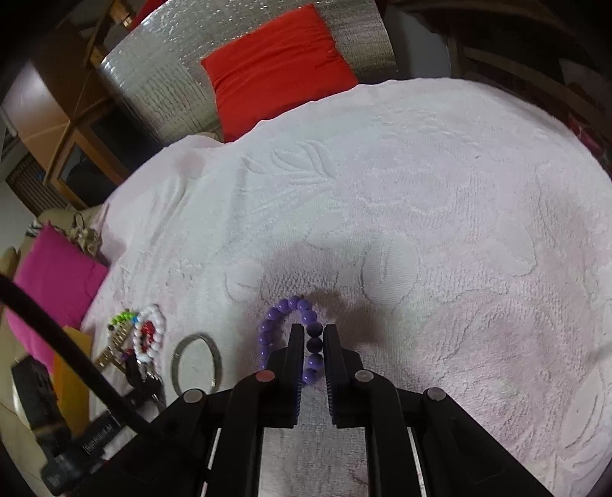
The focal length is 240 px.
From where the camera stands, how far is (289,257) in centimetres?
18.2

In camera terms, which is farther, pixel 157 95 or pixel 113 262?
pixel 157 95

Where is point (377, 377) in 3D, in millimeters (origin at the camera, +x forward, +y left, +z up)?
(74, -24, -38)

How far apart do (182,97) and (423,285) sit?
38.77 inches

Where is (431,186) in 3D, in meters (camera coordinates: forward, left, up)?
(0.169, -0.102, 0.068)

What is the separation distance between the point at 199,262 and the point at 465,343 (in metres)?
0.246

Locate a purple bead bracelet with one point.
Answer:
(283, 329)

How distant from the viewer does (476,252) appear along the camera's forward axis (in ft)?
0.426

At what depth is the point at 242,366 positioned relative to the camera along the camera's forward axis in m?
0.151

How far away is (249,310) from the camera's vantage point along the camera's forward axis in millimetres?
172

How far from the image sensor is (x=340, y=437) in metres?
0.106

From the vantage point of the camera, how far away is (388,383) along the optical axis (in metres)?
0.071

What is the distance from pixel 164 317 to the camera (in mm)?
213

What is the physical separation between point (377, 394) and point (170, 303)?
0.228 metres

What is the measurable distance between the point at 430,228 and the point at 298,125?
0.298 m

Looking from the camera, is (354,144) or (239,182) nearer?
(354,144)

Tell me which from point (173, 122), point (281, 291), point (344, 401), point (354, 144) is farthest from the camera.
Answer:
point (173, 122)

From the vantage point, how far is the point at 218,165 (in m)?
0.391
